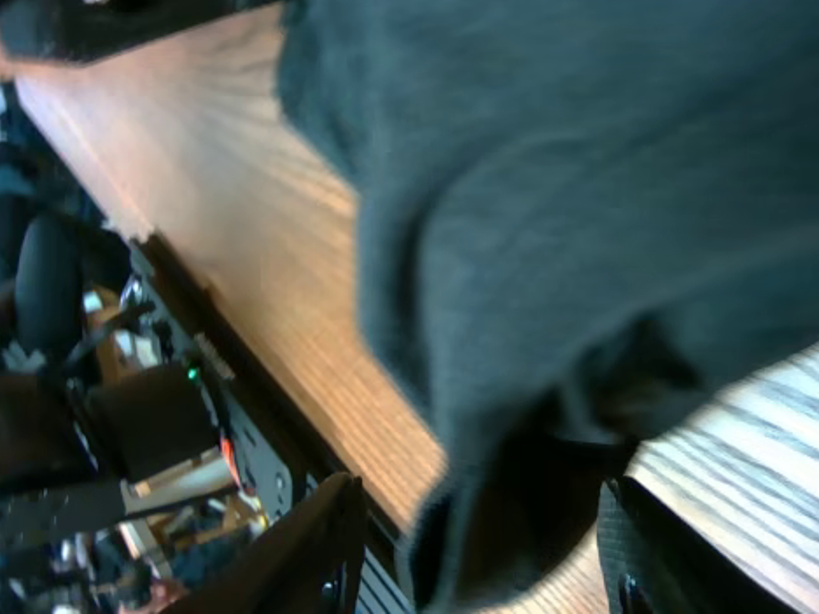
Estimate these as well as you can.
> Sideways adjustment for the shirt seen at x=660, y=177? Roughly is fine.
4cm to the right
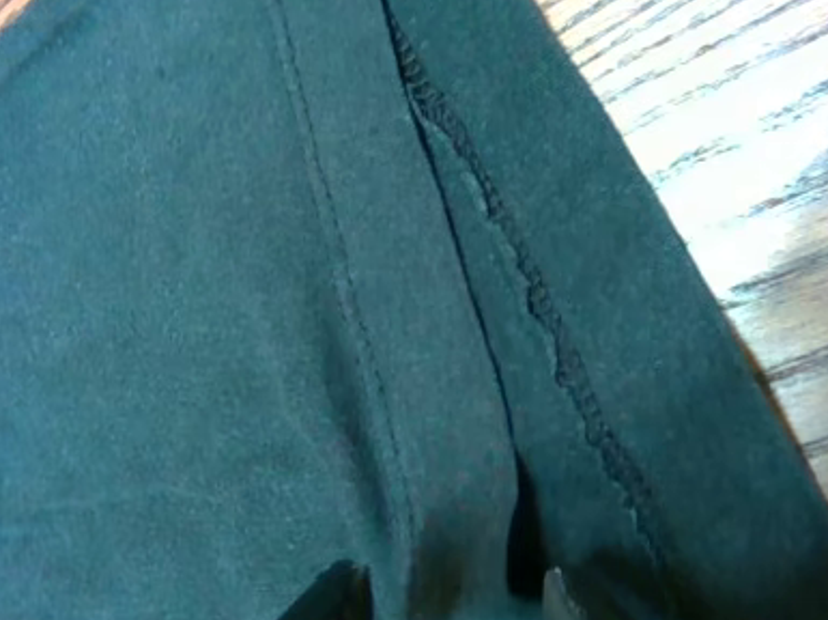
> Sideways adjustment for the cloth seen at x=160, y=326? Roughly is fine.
6cm to the left
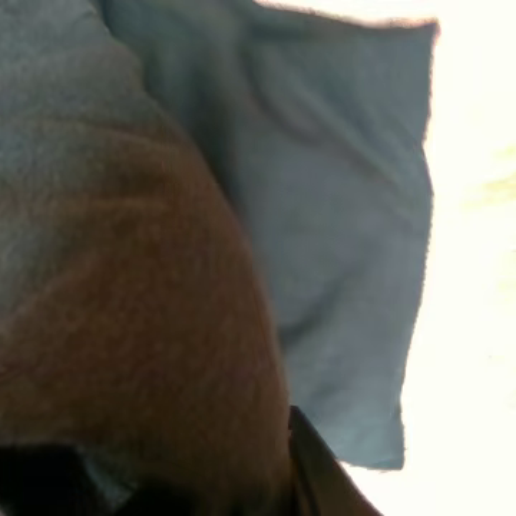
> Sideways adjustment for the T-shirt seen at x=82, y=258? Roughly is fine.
5cm to the left
